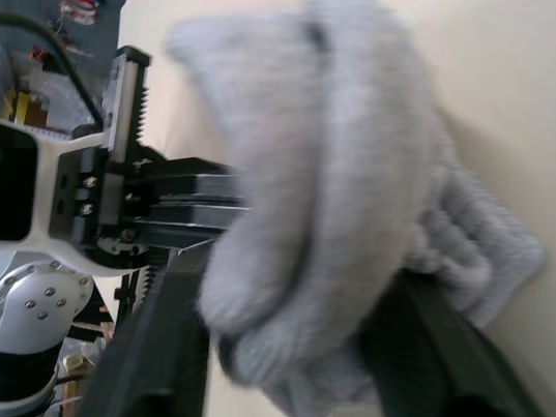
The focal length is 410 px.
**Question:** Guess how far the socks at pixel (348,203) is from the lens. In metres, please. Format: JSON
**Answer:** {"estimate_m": 0.058}

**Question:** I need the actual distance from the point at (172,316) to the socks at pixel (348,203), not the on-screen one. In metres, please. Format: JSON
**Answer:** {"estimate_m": 0.031}

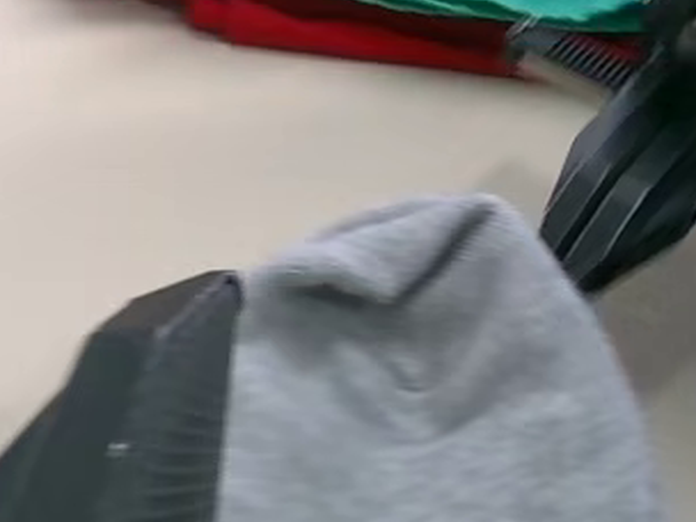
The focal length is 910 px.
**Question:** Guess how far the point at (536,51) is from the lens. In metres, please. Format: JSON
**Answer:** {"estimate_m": 0.280}

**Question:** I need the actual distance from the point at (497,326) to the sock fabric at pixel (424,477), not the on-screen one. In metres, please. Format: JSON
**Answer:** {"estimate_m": 0.032}

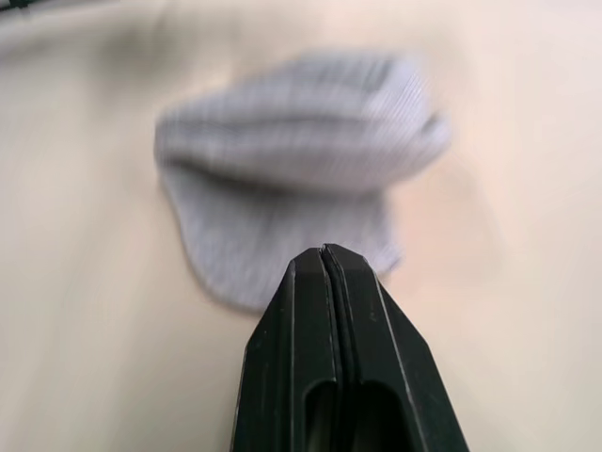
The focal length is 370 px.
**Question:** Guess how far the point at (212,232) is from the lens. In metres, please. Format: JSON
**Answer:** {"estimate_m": 0.127}

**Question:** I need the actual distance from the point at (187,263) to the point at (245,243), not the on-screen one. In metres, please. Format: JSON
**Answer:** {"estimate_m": 0.020}

